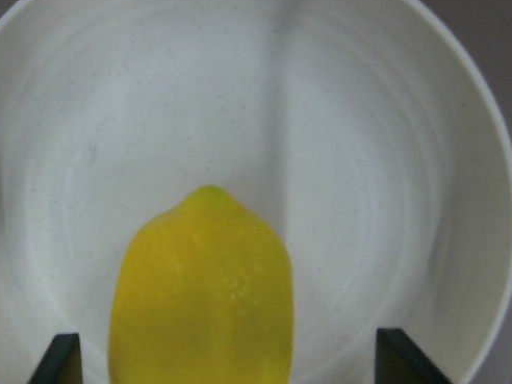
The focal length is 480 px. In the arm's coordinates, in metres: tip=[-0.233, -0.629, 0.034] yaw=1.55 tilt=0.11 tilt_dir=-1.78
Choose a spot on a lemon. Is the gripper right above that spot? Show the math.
Lemon: pixel (204, 302)
Where the gripper would land: (225, 341)
Gap right in the picture: about -0.004 m
Gap up in the picture: about 0.023 m
Picture right, in the arm's axes = (cos(yaw), sin(yaw)) = (cos(1.55), sin(1.55)) = (0.021, 1.000)
Picture up, in the arm's axes = (-sin(yaw), cos(yaw)) = (-1.000, 0.021)
Move = gap right * picture right + gap up * picture up = -0.004 * (0.021, 1.000) + 0.023 * (-1.000, 0.021) = (-0.023, -0.004) m
Target = tip + move = (-0.233, -0.629) + (-0.023, -0.004) = (-0.256, -0.633) m
Length of the move = sqrt((-0.023)^2 + (-0.004)^2) = 0.023 m
Lined up (within 0.02 m)? 0.023 >= 0.02, so no
